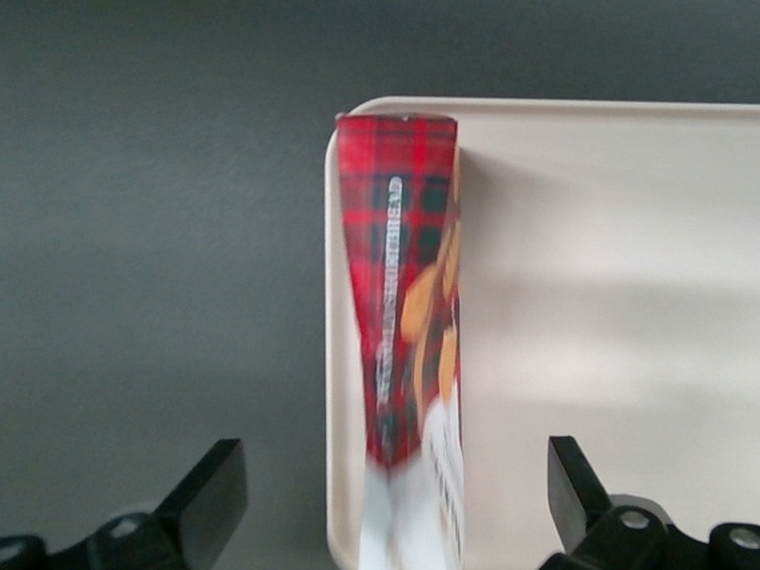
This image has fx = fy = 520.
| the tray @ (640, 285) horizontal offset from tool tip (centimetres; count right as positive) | +12.5 |
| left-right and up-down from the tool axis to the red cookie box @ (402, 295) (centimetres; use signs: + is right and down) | [+0.3, -4.3] |
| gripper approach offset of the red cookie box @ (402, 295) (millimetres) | 19 |
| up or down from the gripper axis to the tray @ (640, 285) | up |
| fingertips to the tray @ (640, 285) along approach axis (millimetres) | 120 |
